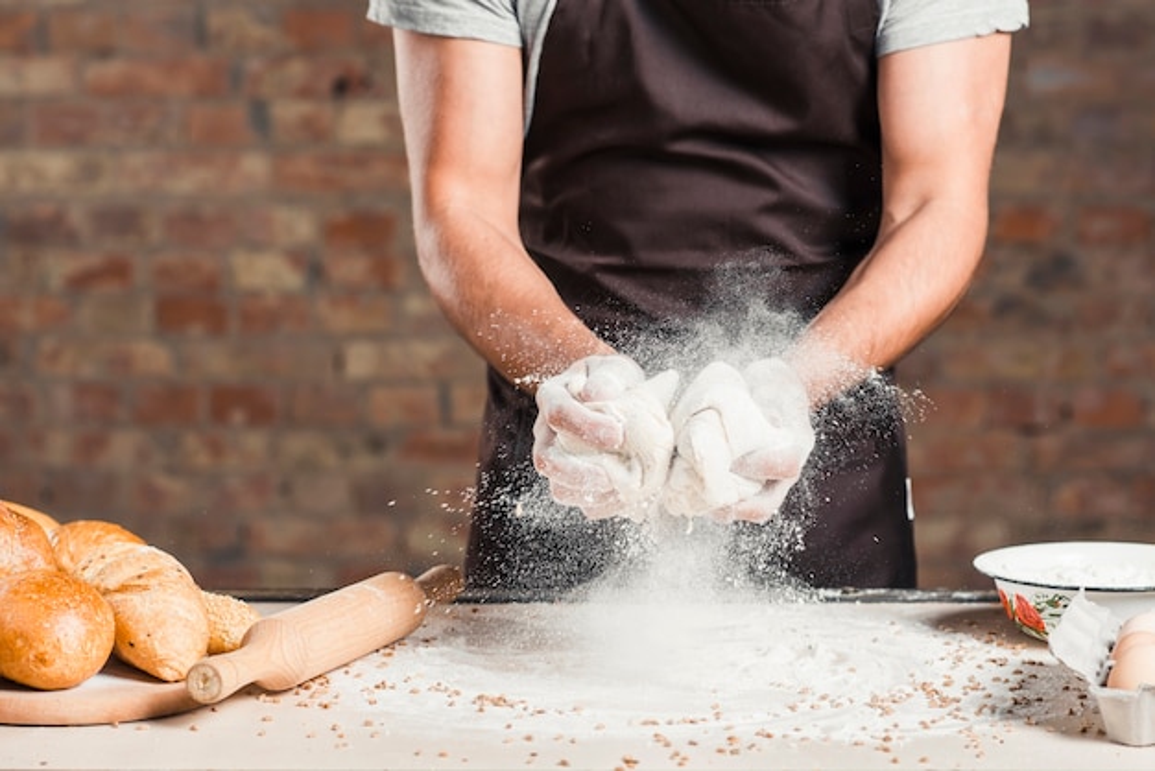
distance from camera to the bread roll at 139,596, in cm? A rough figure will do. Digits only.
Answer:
174
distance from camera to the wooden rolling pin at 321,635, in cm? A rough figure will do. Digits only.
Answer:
178
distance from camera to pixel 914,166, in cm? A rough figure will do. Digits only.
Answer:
226
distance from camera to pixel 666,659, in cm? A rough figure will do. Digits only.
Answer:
184
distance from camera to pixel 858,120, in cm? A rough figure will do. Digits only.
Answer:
230
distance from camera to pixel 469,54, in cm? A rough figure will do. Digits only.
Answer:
226
